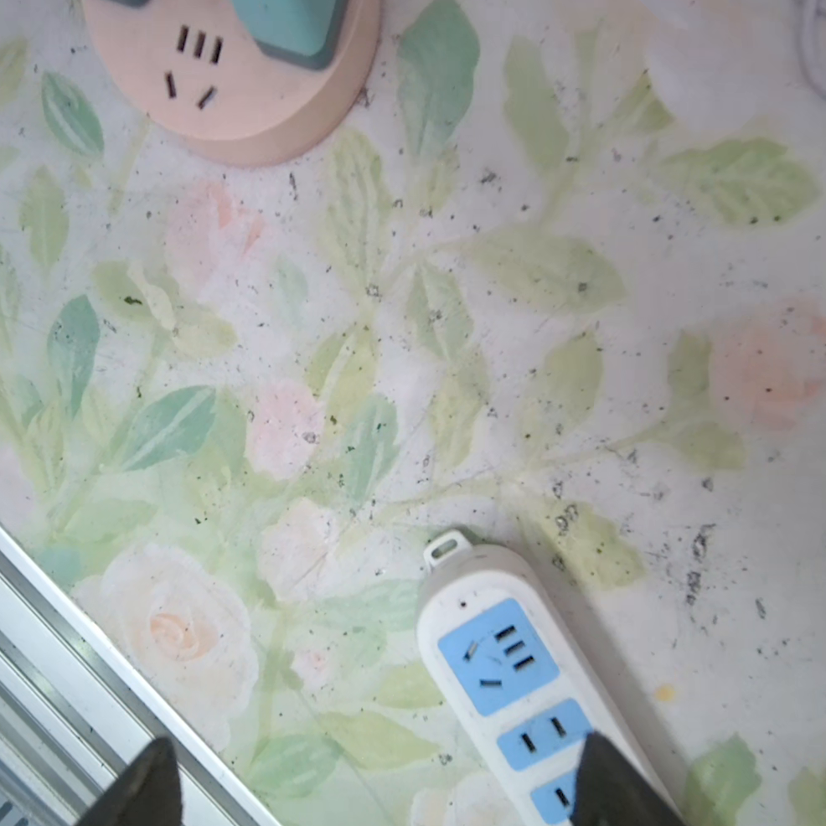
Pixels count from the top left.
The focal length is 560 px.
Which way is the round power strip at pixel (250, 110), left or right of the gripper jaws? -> Left.
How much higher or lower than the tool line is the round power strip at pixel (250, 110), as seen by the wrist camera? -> Up: 0.10 m.
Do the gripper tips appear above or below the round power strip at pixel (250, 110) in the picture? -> Below.
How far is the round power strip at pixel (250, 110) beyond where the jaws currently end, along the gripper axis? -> 0.15 m.
